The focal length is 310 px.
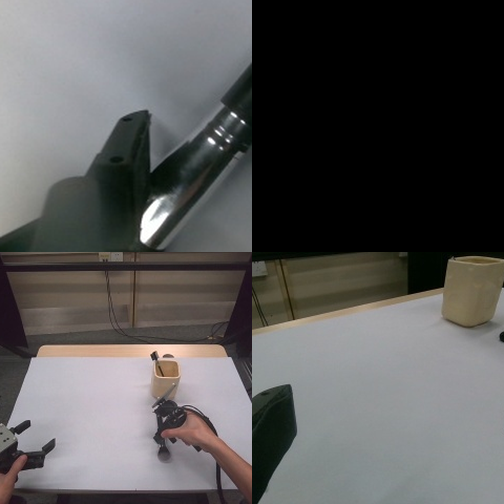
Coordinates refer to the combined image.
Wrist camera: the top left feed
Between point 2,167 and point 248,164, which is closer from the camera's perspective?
point 248,164

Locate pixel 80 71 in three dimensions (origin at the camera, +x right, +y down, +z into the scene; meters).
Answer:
(-0.017, -0.021, 0.121)

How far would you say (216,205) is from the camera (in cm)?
11.1

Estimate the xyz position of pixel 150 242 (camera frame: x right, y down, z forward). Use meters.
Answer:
(0.007, 0.033, 0.087)

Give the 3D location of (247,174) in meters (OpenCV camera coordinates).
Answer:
(0.043, 0.018, 0.105)

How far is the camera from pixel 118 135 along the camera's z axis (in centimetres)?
8.1

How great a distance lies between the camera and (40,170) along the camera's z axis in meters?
0.134

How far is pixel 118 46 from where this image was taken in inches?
4.49

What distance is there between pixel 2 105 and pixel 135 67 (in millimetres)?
59

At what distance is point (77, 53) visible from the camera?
12.0 centimetres

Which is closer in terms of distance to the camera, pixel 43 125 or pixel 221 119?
pixel 221 119

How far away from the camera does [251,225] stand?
0.107 meters

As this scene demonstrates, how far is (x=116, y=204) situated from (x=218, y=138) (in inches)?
1.54

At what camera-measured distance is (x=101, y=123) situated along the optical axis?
12.1 centimetres

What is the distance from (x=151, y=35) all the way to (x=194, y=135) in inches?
1.57

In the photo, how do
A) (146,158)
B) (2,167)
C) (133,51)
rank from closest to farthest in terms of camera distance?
(146,158) → (133,51) → (2,167)

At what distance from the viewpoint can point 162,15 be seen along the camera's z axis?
0.349ft

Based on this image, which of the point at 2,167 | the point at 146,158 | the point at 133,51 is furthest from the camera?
the point at 2,167

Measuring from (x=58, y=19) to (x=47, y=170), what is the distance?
6.0 centimetres

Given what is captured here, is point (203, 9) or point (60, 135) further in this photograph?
point (60, 135)

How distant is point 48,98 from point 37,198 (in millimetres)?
43

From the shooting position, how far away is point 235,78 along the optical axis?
10.1 centimetres
